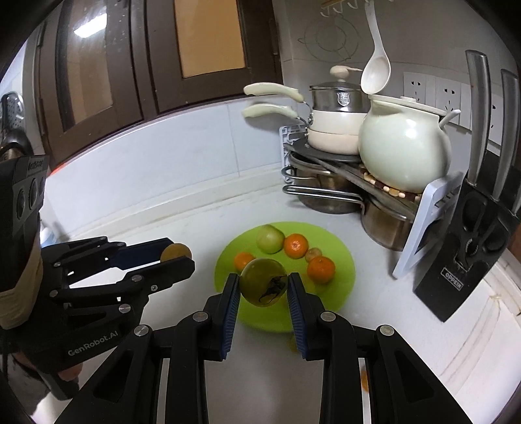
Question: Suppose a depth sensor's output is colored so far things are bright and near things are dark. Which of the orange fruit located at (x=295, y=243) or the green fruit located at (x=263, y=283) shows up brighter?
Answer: The orange fruit.

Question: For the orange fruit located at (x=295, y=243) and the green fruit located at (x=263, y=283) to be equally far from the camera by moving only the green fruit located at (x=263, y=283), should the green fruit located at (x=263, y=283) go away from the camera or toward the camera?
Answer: Away from the camera.

